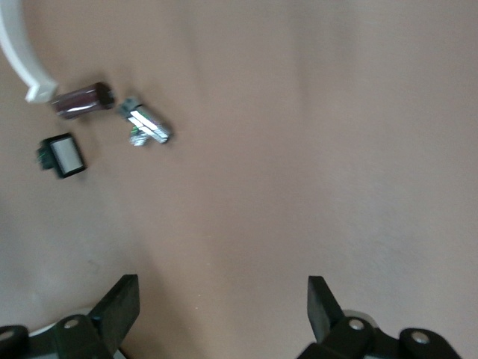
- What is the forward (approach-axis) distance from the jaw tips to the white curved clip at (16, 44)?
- 17.2 cm
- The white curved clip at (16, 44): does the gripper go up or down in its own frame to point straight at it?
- up
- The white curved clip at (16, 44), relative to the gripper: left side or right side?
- left
